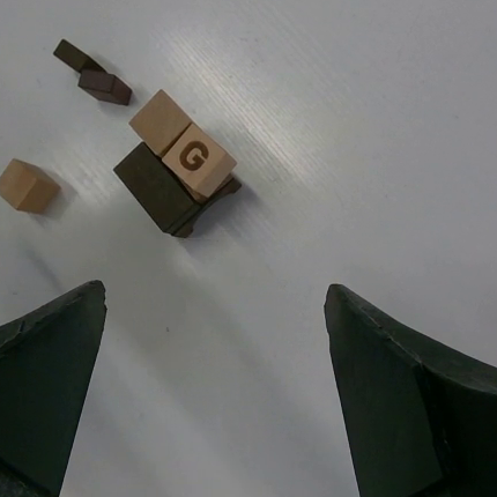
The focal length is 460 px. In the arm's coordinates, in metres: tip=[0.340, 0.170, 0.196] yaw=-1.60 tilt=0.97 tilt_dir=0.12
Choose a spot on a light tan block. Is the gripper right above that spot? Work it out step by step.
Light tan block: pixel (160, 123)
Spot straight below the gripper: (280, 283)
Offset right in the image ~ -0.063 m
Offset up in the image ~ 0.098 m
Image right, in the arm's axes = (cos(yaw), sin(yaw)) = (cos(-1.60), sin(-1.60)) = (-0.029, -1.000)
Image up, in the arm's axes = (-sin(yaw), cos(yaw)) = (1.000, -0.029)
Move = offset right * image right + offset up * image up = -0.063 * (-0.029, -1.000) + 0.098 * (1.000, -0.029) = (0.100, 0.060) m
New position = tip + move = (0.340, 0.170) + (0.100, 0.060) = (0.440, 0.230) m
Length of the move = sqrt(0.100**2 + 0.060**2) = 0.117 m
Lined up (within 0.02 m)? 0.117 >= 0.02, so no
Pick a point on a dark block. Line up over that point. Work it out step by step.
Dark block: pixel (103, 86)
Spot straight below the gripper: (280, 283)
Offset right in the image ~ -0.125 m
Offset up in the image ~ 0.145 m
Image right, in the arm's axes = (cos(yaw), sin(yaw)) = (cos(-1.60), sin(-1.60)) = (-0.029, -1.000)
Image up, in the arm's axes = (-sin(yaw), cos(yaw)) = (1.000, -0.029)
Move = offset right * image right + offset up * image up = -0.125 * (-0.029, -1.000) + 0.145 * (1.000, -0.029) = (0.149, 0.121) m
New position = tip + move = (0.340, 0.170) + (0.149, 0.121) = (0.489, 0.291) m
Length of the move = sqrt(0.149**2 + 0.121**2) = 0.192 m
Lined up before moving (within 0.02 m)? 0.192 >= 0.02, so no
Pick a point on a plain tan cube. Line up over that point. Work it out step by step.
Plain tan cube: pixel (24, 184)
Spot straight below the gripper: (280, 283)
Offset right in the image ~ -0.191 m
Offset up in the image ~ 0.074 m
Image right, in the arm's axes = (cos(yaw), sin(yaw)) = (cos(-1.60), sin(-1.60)) = (-0.029, -1.000)
Image up, in the arm's axes = (-sin(yaw), cos(yaw)) = (1.000, -0.029)
Move = offset right * image right + offset up * image up = -0.191 * (-0.029, -1.000) + 0.074 * (1.000, -0.029) = (0.080, 0.189) m
New position = tip + move = (0.340, 0.170) + (0.080, 0.189) = (0.420, 0.359) m
Length of the move = sqrt(0.080**2 + 0.189**2) = 0.205 m
Lined up before moving (within 0.02 m)? 0.205 >= 0.02, so no
